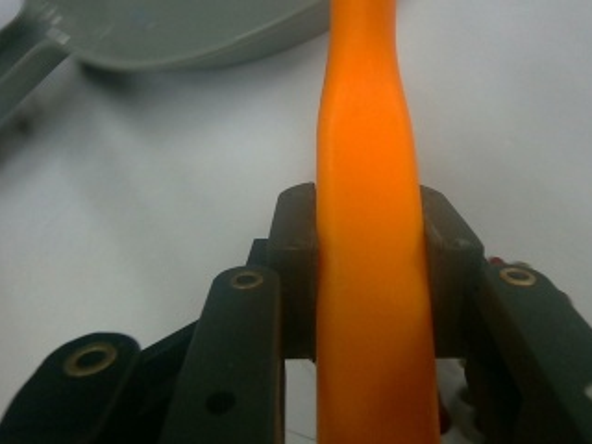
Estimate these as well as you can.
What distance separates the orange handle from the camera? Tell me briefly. Roughly 8.5 centimetres from the viewpoint.
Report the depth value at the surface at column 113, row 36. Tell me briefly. That's 19.7 centimetres.
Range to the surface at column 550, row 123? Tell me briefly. Roughly 13.9 centimetres from the viewpoint.
